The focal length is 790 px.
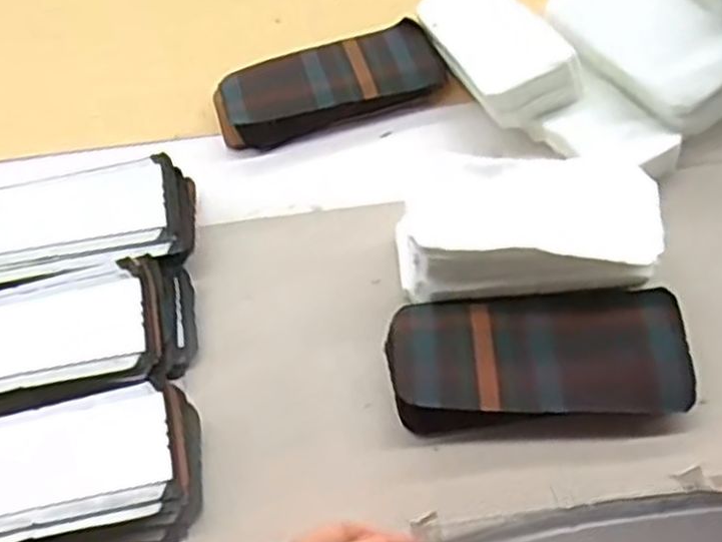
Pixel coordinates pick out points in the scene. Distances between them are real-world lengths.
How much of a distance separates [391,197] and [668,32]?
23.0 cm

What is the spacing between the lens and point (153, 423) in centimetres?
44.1

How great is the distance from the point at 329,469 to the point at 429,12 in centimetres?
36.7

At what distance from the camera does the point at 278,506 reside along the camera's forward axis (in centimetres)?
44.5

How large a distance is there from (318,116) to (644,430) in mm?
316

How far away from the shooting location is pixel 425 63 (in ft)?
2.00

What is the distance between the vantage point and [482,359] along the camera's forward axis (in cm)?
46.2

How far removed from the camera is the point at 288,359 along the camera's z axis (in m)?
0.50

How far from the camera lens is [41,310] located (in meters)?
0.49

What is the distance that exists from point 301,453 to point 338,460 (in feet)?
0.07

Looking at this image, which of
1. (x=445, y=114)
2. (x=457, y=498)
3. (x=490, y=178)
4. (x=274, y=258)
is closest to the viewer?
(x=457, y=498)

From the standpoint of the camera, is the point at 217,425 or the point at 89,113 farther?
the point at 89,113

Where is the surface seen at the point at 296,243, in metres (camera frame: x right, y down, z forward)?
(-0.045, -0.019, 0.552)

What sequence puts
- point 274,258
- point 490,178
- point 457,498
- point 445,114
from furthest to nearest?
point 445,114, point 274,258, point 490,178, point 457,498

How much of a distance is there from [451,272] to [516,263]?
3.8 centimetres

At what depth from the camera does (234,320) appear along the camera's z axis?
51.5 centimetres

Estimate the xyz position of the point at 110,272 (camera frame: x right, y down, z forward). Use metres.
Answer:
(-0.163, 0.001, 0.504)

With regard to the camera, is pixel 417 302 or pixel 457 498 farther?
pixel 417 302

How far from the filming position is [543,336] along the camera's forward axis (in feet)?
1.53

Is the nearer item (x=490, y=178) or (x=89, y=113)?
(x=490, y=178)

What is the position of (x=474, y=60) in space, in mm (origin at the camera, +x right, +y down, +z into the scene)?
(83, -155, 584)

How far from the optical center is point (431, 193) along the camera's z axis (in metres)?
0.50

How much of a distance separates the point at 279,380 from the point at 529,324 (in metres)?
0.16
